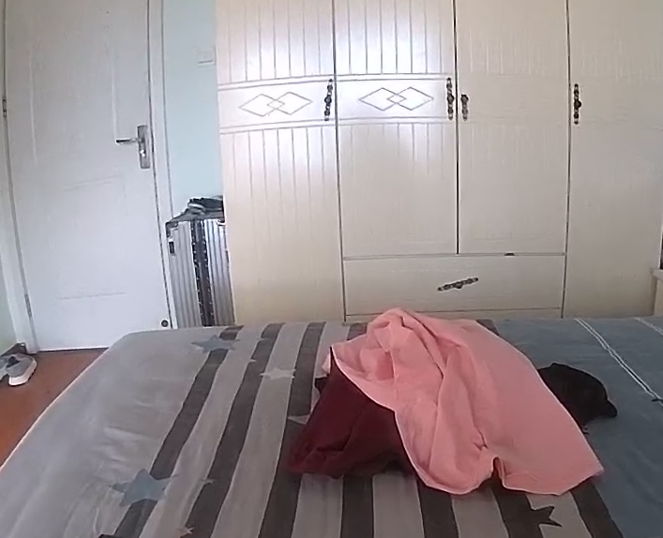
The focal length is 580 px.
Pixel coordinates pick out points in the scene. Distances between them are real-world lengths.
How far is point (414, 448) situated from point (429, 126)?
1348 mm

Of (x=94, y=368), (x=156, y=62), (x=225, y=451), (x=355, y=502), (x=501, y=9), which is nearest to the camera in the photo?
(x=355, y=502)

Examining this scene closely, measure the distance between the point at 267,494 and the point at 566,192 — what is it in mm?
1583

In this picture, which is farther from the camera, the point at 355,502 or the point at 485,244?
the point at 485,244

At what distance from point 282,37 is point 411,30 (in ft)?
1.381

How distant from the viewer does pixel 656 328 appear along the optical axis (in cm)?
126.0

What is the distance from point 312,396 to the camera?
1020 millimetres

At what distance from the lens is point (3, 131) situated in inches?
97.68

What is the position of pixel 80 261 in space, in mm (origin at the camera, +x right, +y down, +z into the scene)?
(-1219, -76, 2616)

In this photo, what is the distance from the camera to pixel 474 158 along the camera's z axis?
6.183ft

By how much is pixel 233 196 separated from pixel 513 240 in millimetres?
974

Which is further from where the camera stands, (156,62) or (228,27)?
(156,62)

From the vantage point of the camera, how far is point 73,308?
8.776ft

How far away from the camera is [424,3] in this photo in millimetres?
1777

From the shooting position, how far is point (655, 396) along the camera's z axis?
92.3 centimetres

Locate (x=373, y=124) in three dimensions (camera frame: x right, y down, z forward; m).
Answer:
(0.132, -0.486, 1.877)

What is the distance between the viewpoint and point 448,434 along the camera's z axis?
0.751 metres

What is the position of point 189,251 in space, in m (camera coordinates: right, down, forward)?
(-0.531, -0.075, 2.122)

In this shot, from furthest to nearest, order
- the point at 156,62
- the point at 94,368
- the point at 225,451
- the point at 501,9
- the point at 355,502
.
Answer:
the point at 156,62
the point at 501,9
the point at 94,368
the point at 225,451
the point at 355,502

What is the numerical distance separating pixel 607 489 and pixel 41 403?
218.8cm

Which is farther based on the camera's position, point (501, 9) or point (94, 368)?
point (501, 9)

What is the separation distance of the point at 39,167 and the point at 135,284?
0.768m

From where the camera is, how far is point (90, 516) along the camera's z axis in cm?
69.3
